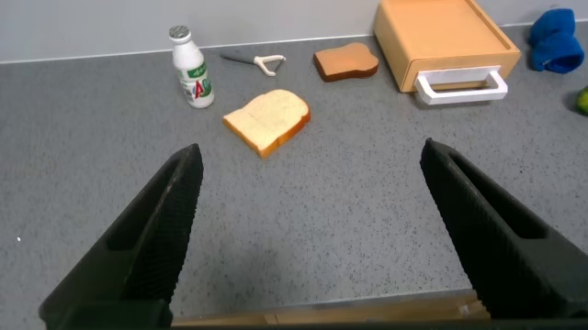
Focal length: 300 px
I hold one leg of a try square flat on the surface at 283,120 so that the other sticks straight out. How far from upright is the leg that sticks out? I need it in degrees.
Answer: 1
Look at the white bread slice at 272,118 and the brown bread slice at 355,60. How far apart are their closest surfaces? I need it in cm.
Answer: 8
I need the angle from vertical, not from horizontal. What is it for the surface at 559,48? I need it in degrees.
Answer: 59
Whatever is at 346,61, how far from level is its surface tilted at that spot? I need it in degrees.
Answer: 0
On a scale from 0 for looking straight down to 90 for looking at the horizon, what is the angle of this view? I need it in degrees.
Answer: 36
